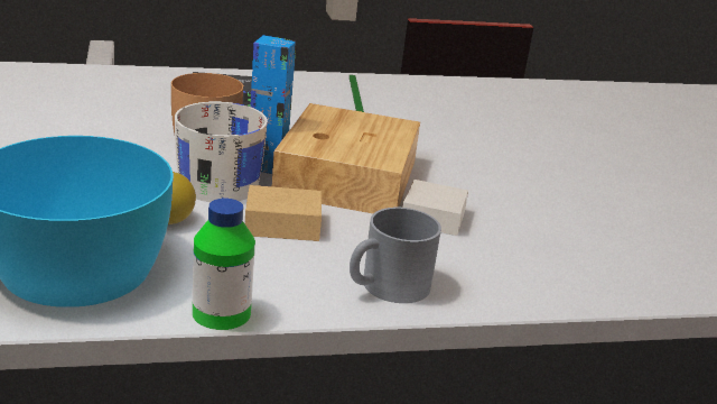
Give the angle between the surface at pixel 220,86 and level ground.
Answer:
89 degrees
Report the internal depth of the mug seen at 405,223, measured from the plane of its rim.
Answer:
0.062 meters
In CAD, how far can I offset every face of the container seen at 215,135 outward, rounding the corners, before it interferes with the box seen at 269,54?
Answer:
0.006 meters
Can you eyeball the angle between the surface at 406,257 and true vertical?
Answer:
0 degrees
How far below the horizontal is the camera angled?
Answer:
27 degrees
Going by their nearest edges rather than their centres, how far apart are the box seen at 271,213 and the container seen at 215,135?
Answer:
0.020 meters
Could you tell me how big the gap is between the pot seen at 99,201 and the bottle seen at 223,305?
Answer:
0.042 meters
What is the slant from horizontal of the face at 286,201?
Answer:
0 degrees
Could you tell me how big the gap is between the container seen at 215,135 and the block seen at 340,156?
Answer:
0.013 meters
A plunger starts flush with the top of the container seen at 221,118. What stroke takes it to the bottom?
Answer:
0.084 meters
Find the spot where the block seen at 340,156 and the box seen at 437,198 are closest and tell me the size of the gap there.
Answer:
0.009 meters
